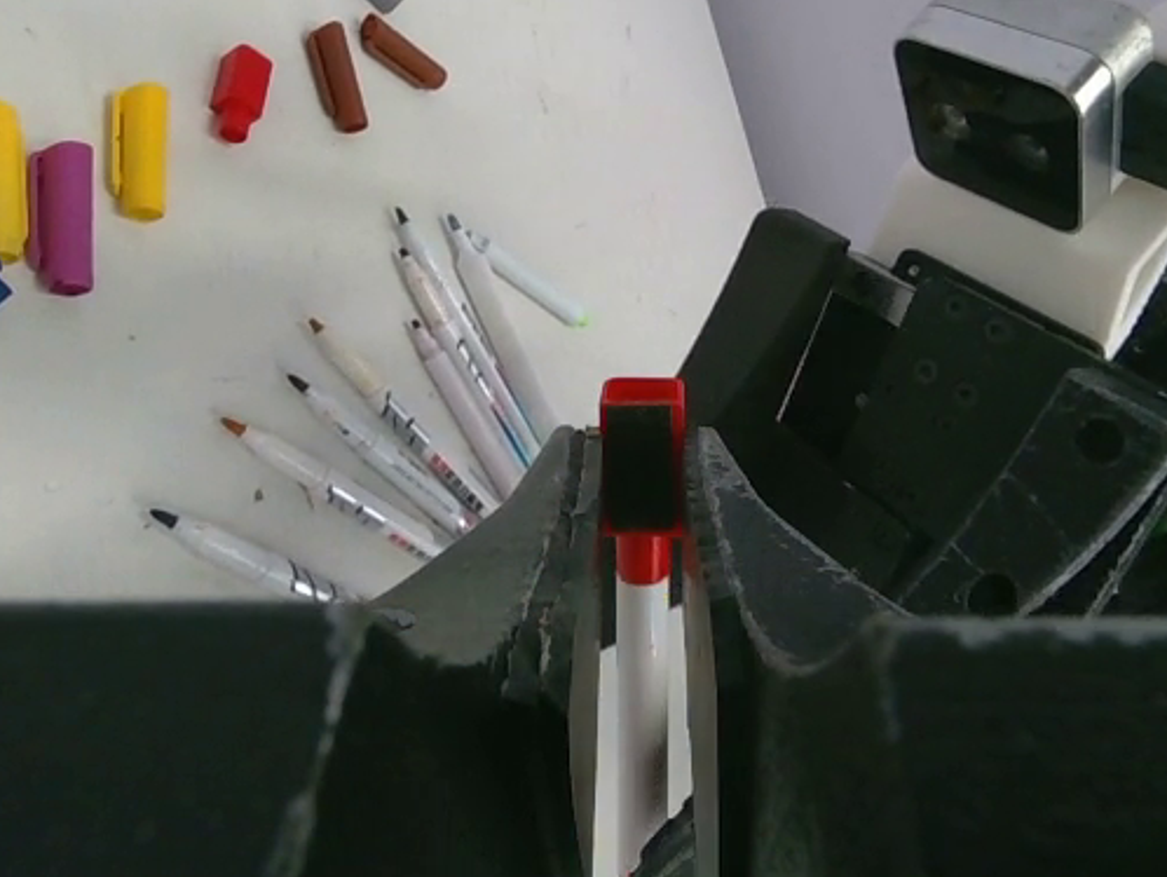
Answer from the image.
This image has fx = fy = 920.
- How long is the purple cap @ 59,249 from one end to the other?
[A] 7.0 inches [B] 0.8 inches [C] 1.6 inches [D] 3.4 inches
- [C] 1.6 inches
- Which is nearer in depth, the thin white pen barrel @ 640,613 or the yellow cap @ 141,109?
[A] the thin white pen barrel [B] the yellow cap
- [A] the thin white pen barrel
